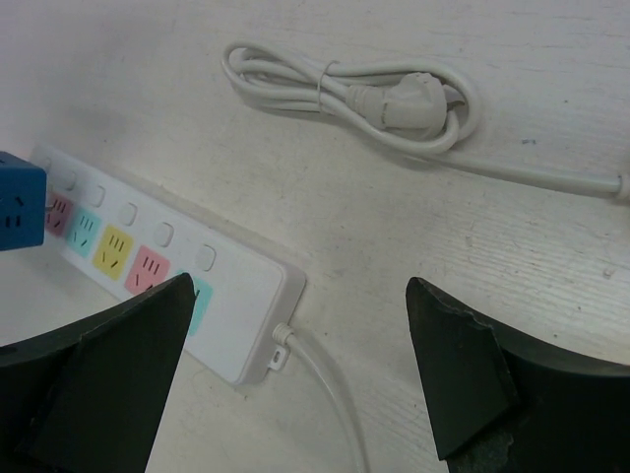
### How far apart are the jaw tips and the blue plug?
23.2 centimetres

### How far apart are the jaw tips and the white power strip?
18.6 centimetres

